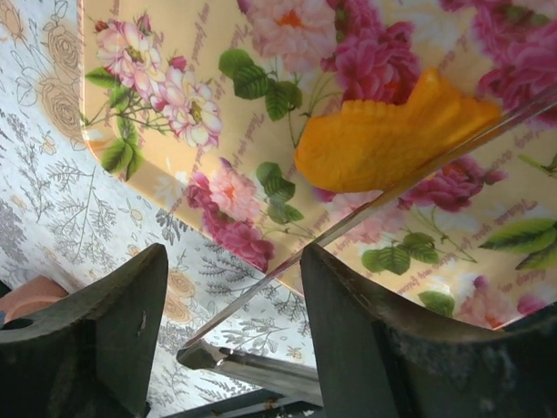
On a round trip from its current spot to the orange fish-shaped cookie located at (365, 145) and back, does the gripper's outbound leg head left in the camera view?
Answer: No
Is the statement 'the orange fish-shaped cookie is to the left of the gripper, as the camera sees it' false or true?
Answer: False
